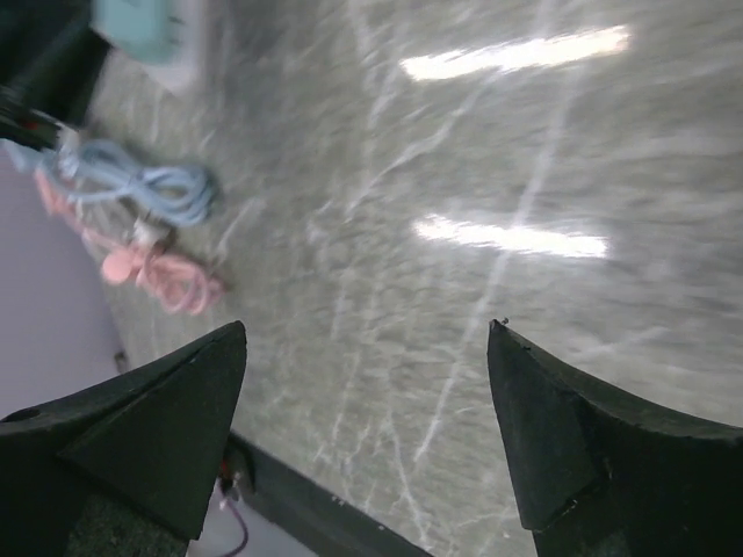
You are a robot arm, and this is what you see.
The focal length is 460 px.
Q1. If I wanted my jaws lined up with the teal plug @ (137,26), how far would I slide sideways?
a) left: 132 mm b) right: 132 mm
A1. a

Q2. Tell me whether the jaws would still fall short of the teal plug @ (137,26) once pushed 100 mm along their axis.
a) No b) Yes
A2. b

